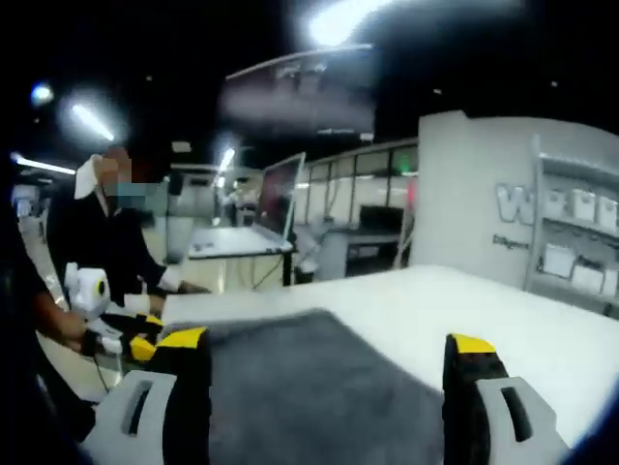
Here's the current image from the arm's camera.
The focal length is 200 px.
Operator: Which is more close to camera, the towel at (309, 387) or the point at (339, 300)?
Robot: The towel at (309, 387) is in front.
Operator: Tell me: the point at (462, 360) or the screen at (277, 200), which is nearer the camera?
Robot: Looks like the point at (462, 360).
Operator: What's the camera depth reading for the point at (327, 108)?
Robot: The point at (327, 108) sits about 19.0 inches away.
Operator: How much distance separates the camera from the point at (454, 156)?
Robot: 86.2 inches.
